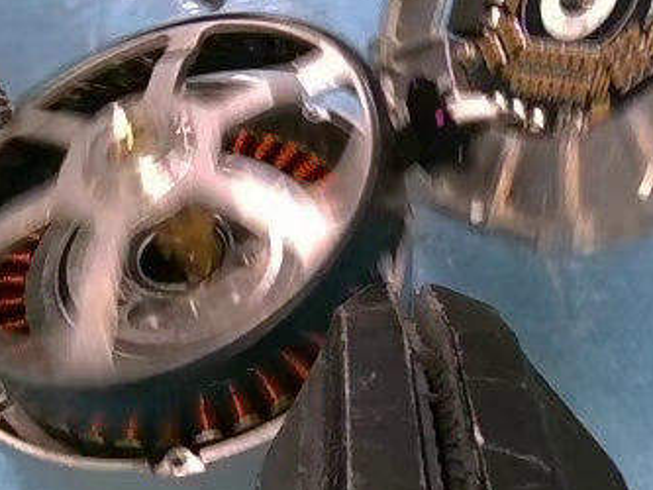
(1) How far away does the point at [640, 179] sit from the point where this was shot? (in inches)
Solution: Roughly 4.4 inches.
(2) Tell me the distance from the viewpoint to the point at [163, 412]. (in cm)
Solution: Approximately 11.6 centimetres.
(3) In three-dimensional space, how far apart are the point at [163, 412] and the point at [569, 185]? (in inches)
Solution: Straight line: 2.8 inches.
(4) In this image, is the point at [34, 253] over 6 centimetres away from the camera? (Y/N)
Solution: Y
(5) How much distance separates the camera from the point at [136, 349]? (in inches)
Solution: 4.6 inches from the camera.
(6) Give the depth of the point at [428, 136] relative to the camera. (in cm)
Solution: 13.4 centimetres from the camera.
